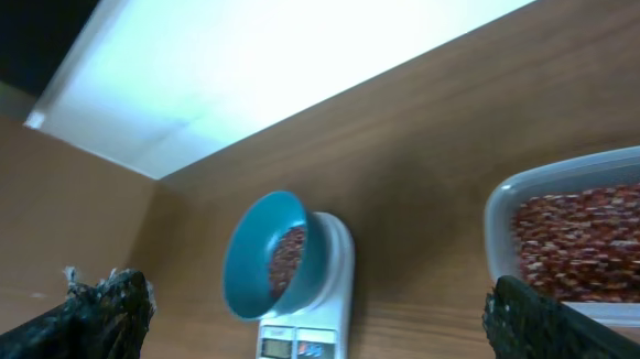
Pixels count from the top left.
fingertip-to-white scale at (305,335) lateral offset (cm; use signs: + is right)	-2.4
Camera frame vertical offset sign from the gripper axis for the white scale at (305,335)	down
left or right from the jaws to the blue bowl at (278,214)	left
remaining stroke from fingertips to the blue bowl at (278,214) (cm)	37.6
approach-axis distance from the fingertips to the white scale at (305,335) (cm)	24.9
